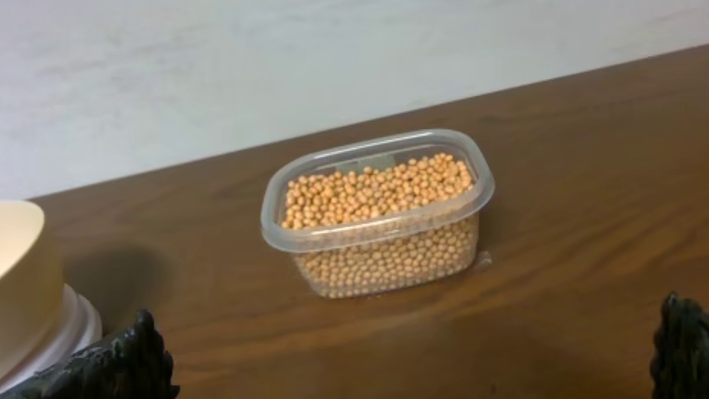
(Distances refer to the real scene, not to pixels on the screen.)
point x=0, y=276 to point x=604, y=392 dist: 13 inches
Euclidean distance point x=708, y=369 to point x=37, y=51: 25 inches
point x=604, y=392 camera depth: 10 inches
